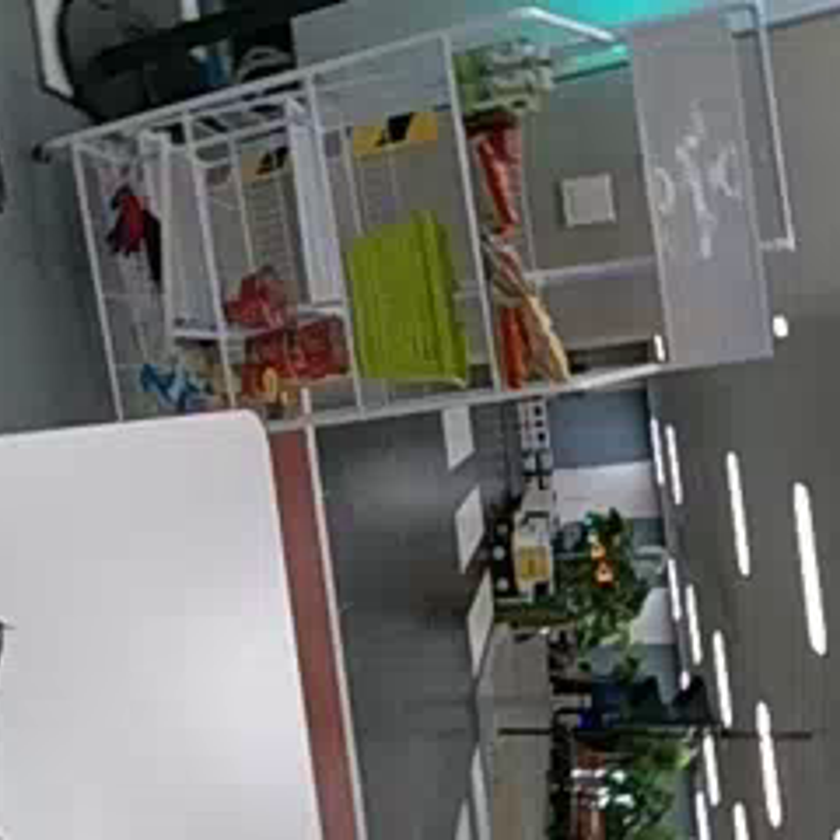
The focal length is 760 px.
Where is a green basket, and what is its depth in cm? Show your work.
Position in the image: (407, 302)
Edges: (398, 223), (414, 383)
Apparent span = √((414 - 398)² + (383 - 223)²) = 161 px
Real span ≈ 32.4 cm
Distance from the camera = focal length · real span / apparent span = 760 · 32.4 / 161 = 152.9 cm
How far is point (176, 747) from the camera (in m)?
0.436
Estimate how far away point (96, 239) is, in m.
1.780
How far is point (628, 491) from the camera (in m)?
12.755
